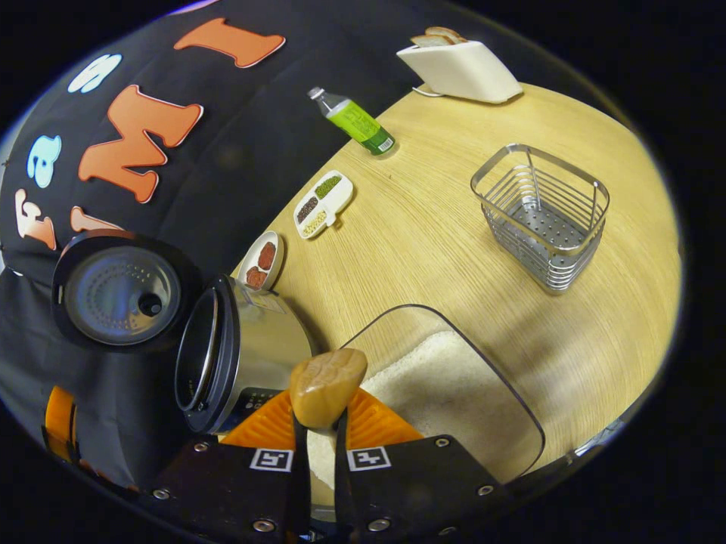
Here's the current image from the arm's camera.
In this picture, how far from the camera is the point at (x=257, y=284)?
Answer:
About 51.8 centimeters
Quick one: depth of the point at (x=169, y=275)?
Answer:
About 26.7 centimeters
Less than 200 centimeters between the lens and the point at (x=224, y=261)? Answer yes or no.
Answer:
Yes
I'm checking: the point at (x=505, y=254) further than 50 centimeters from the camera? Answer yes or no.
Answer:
No
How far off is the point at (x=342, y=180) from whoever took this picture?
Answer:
About 45.8 centimeters
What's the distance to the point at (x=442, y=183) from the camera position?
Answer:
About 31.4 centimeters
